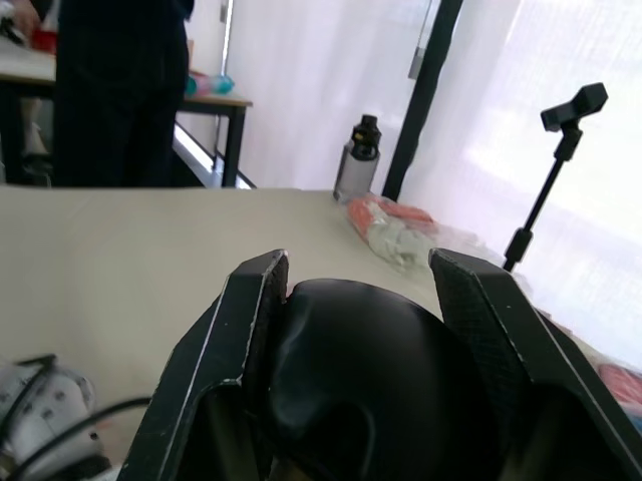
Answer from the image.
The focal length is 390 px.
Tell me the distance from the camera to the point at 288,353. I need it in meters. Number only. 0.067
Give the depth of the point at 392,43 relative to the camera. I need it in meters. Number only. 1.102
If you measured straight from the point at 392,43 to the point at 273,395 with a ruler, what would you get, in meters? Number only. 1.206
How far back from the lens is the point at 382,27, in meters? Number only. 1.125
